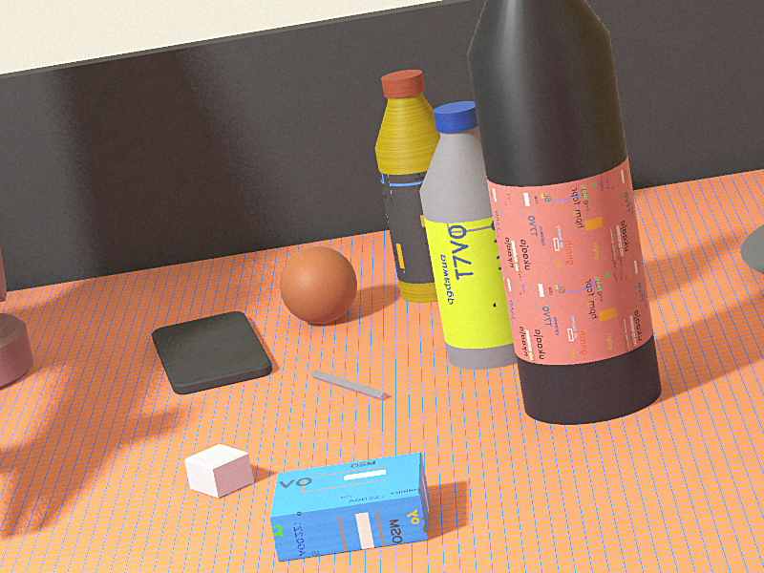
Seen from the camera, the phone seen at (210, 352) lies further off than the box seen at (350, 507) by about 0.4 m.
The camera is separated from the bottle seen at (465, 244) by 1.7 m.
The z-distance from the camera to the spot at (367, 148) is 2.1 m.
